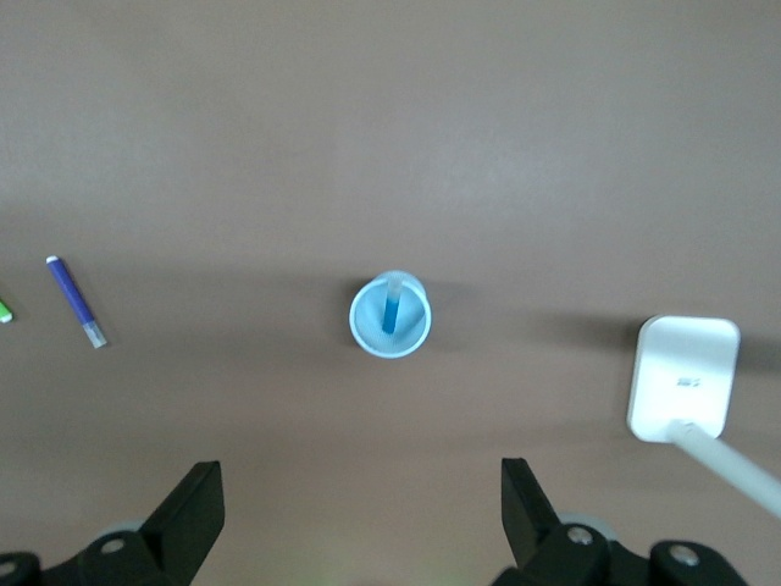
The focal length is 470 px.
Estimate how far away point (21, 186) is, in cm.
60.5
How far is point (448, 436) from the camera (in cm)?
63.9
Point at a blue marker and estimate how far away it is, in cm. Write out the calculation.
Pixel: (55, 265)
Edges: (51, 257), (100, 345)
Size in the image = sqrt((100 - 51)^2 + (345 - 257)^2) = 101 px
True size: about 13.1 cm
Distance from the camera = focal length * true size / size in the image = 470 * 13.1 / 101 = 61.0 cm
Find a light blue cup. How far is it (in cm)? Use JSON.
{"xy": [367, 310], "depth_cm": 58.6}
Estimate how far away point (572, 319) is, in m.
0.603
